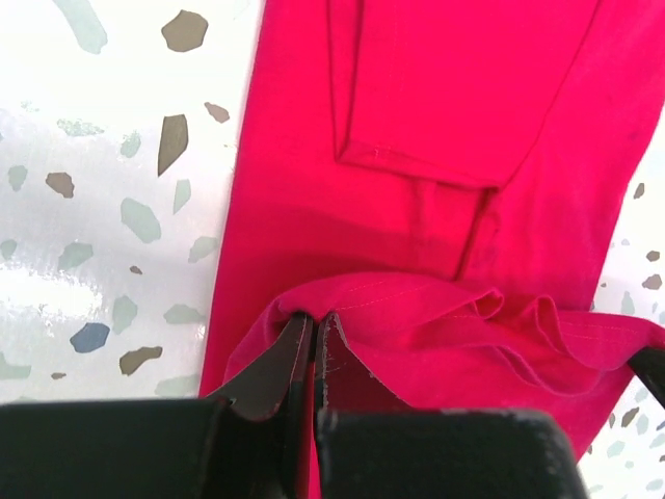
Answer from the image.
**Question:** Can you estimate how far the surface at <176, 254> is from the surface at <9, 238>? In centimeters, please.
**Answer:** Around 6.1 centimeters.

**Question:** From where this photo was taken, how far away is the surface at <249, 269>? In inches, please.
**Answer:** Close to 7.4 inches.

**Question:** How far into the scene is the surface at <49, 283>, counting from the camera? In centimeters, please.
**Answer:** Close to 16.4 centimeters.

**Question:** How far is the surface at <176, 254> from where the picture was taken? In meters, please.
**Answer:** Its depth is about 0.179 meters.

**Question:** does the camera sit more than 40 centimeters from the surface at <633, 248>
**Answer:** no

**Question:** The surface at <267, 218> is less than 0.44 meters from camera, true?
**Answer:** yes

